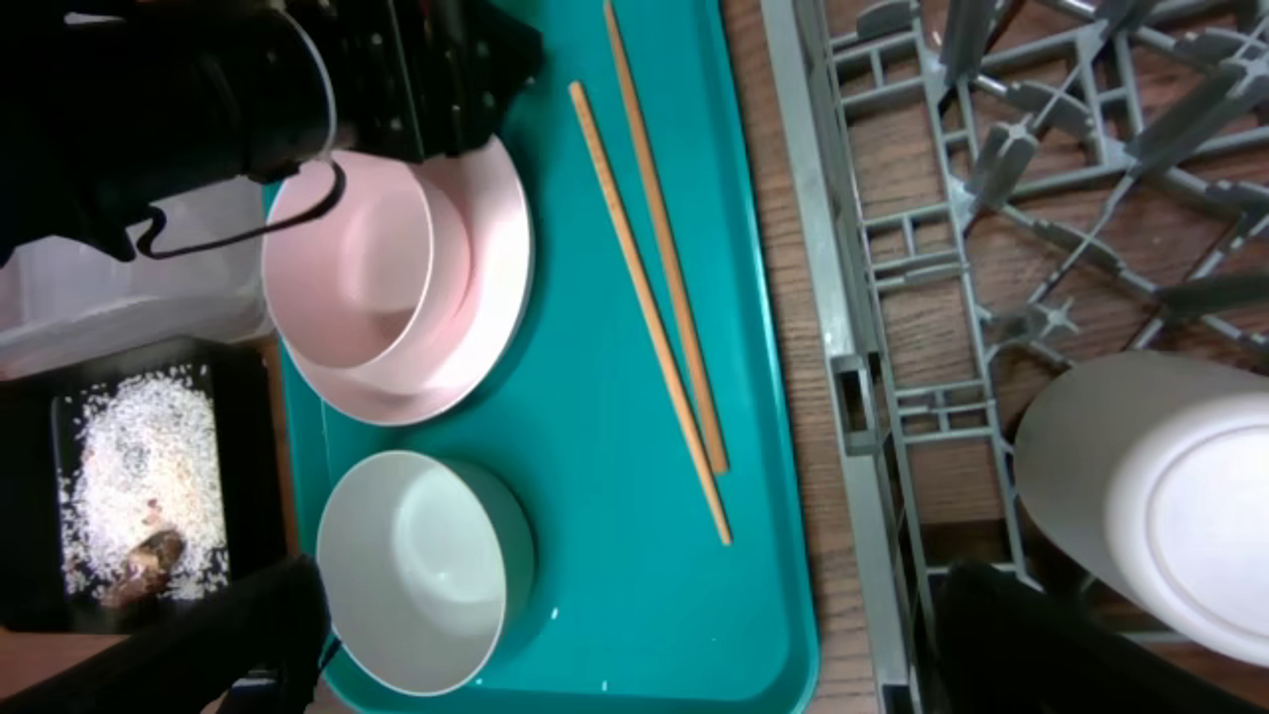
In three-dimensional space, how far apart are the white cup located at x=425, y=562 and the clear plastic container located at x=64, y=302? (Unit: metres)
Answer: 0.396
